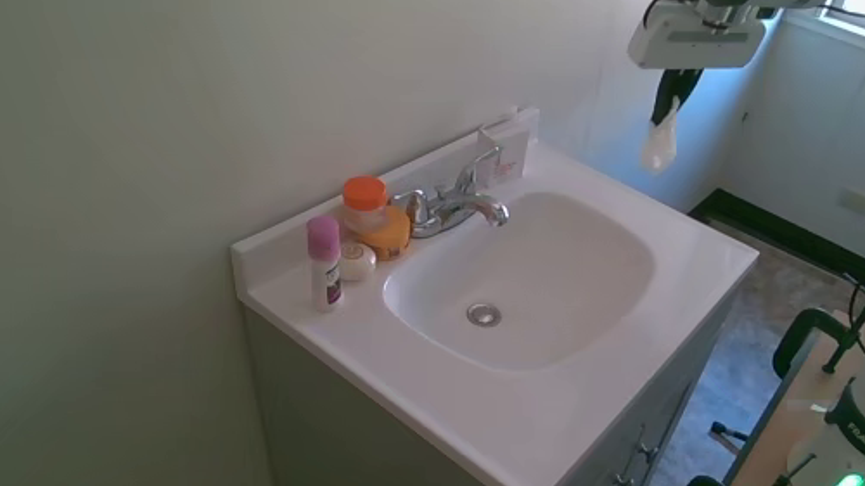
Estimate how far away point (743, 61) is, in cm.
95.7
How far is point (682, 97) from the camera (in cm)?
97.5
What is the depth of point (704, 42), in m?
0.901
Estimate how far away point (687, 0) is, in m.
0.853
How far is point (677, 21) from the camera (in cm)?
85.4
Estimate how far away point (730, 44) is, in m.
0.923
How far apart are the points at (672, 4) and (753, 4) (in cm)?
13.2
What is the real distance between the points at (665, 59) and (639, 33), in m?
0.051
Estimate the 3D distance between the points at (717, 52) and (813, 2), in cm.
16.7
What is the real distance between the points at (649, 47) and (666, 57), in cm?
3.8
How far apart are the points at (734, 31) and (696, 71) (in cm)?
6.8
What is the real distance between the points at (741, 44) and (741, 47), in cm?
0.6
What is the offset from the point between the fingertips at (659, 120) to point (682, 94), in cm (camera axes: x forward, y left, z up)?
-4.1, -2.3, 2.5
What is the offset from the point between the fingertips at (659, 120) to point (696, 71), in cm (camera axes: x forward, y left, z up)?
-6.4, -3.6, 4.9
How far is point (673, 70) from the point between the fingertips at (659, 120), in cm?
9.2
